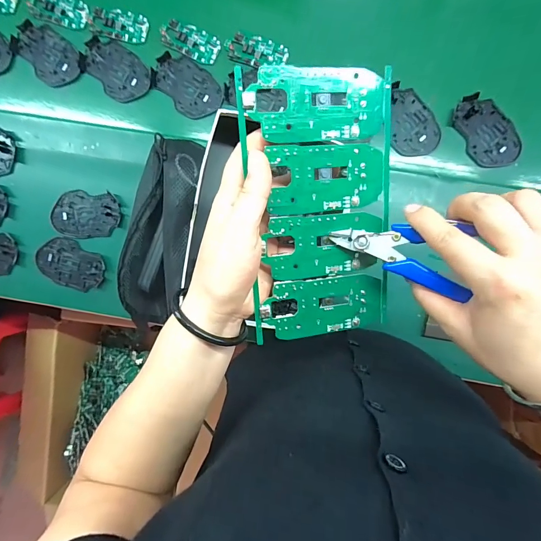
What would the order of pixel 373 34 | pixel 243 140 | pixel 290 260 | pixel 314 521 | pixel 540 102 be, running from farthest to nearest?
pixel 373 34
pixel 540 102
pixel 290 260
pixel 243 140
pixel 314 521

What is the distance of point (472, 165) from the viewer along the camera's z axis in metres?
0.51

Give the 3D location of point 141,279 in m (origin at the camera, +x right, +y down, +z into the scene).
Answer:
(-0.181, 0.012, 0.486)

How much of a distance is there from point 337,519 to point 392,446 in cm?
5.5

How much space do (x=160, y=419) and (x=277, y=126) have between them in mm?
228

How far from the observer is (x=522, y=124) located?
0.51 meters

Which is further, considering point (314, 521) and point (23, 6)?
point (23, 6)

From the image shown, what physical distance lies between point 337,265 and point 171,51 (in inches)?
18.69

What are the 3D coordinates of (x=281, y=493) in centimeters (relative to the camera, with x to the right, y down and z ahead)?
(0.6, 11.1, 17.2)

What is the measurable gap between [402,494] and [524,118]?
1.881ft

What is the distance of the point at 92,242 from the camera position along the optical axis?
0.56 meters

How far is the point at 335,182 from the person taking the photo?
0.25 m

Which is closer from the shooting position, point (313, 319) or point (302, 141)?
point (302, 141)

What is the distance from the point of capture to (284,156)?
23.7cm

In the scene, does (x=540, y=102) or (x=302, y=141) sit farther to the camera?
(x=540, y=102)

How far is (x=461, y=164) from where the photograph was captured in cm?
51.3

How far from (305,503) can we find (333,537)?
1.8 centimetres

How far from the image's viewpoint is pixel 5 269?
0.57 meters

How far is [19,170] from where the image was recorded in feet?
1.85

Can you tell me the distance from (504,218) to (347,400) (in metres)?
0.16

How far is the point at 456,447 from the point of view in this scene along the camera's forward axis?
212mm

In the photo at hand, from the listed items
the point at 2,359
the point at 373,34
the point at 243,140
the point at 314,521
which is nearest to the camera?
the point at 314,521

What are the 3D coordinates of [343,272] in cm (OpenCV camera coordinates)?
(5.7, 0.2, 26.7)
